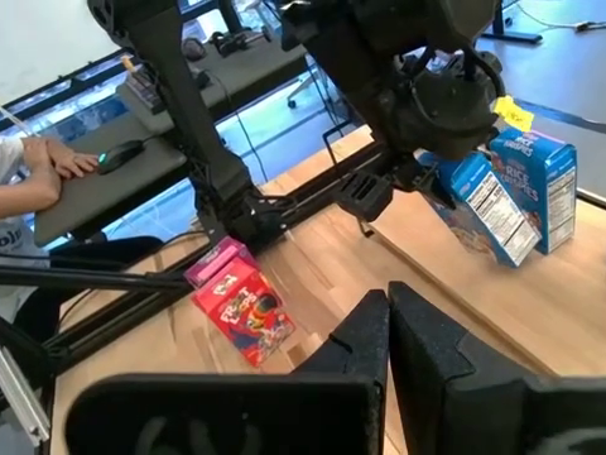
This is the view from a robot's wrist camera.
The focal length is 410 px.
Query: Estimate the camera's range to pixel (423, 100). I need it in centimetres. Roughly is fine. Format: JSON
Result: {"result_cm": 30}
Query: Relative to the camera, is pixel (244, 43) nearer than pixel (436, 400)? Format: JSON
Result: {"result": false}
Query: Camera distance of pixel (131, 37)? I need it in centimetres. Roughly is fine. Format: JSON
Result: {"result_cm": 44}
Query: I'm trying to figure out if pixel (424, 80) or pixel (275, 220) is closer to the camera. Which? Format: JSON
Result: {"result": "pixel (424, 80)"}
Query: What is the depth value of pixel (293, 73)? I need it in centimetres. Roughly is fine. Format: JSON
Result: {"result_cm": 105}
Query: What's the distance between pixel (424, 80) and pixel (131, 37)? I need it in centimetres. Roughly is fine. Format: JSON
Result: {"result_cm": 31}
